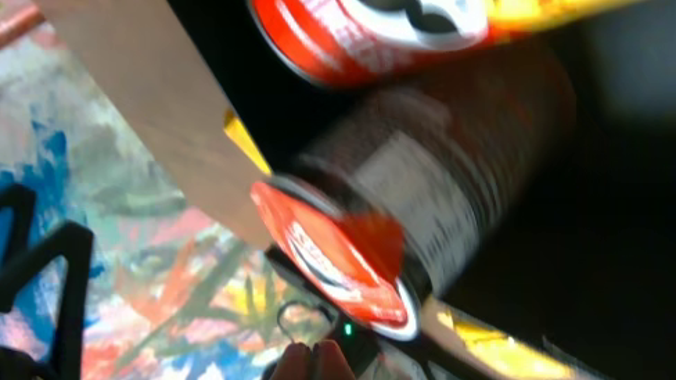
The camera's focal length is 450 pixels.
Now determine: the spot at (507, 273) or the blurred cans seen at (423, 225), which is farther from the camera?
The spot at (507, 273)
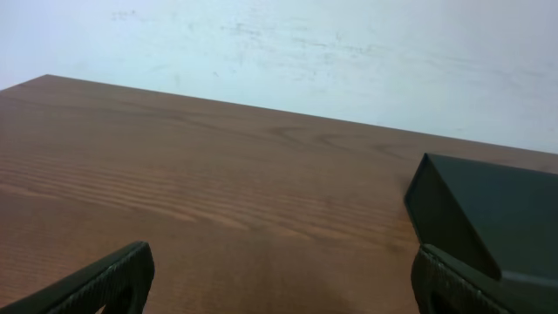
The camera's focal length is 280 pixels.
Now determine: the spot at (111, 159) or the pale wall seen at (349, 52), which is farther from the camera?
The pale wall seen at (349, 52)
